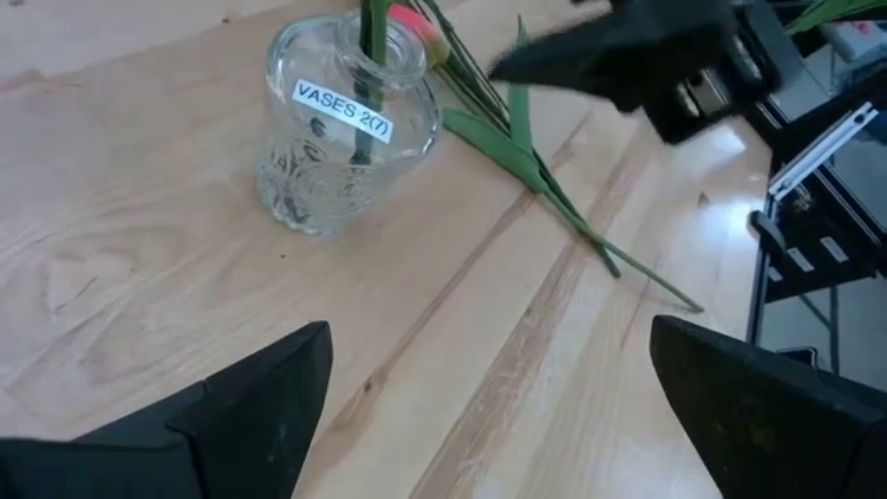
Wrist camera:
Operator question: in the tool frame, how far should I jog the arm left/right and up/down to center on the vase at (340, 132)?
left 4.8 cm, up 4.2 cm
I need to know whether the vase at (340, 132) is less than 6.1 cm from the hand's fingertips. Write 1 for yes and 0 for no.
0
